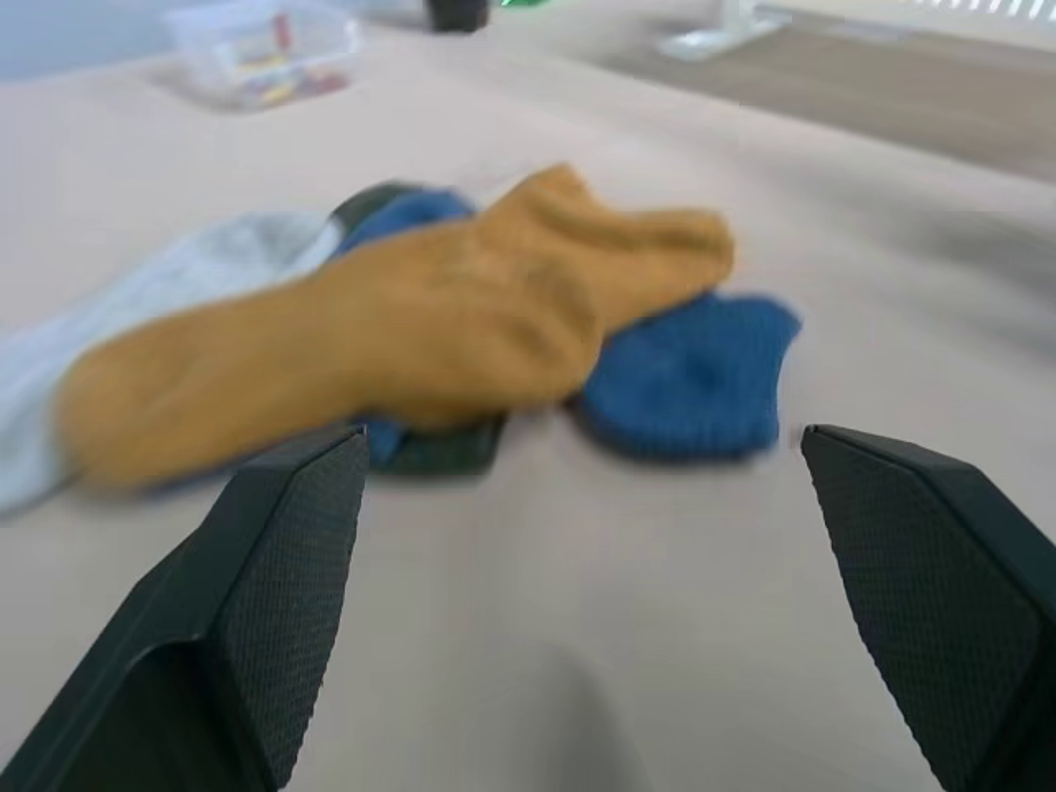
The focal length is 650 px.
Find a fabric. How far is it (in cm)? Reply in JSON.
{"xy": [446, 325], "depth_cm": 20.3}
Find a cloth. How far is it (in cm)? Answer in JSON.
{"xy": [683, 383], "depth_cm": 21.1}
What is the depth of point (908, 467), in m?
0.077
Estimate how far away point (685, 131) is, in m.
0.403
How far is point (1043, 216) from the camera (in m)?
0.305
